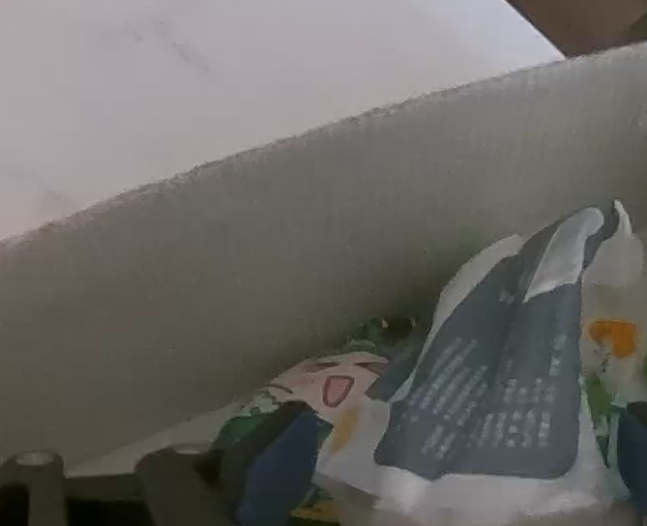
1. Which lies at a shorter distance from the camera: the white bench at x=100, y=53 or the dark blue-grey printed panel at x=497, y=381?
the dark blue-grey printed panel
2. Report the depth value at the spot at x=261, y=219. Roughly is fine.
7in
3. how far past the spot at x=480, y=466 is the spot at x=41, y=388, depth-wise
Roughly is fine.
2in
4. What's the straight distance from the dark blue-grey printed panel at x=497, y=381 over to the white bench at x=100, y=53? Roughly is fine.
12in
5. When you look at this photo, can you tell me which of the two, the spot at x=179, y=411 or the spot at x=592, y=268, is positioned farther away from the camera that took it?
the spot at x=179, y=411
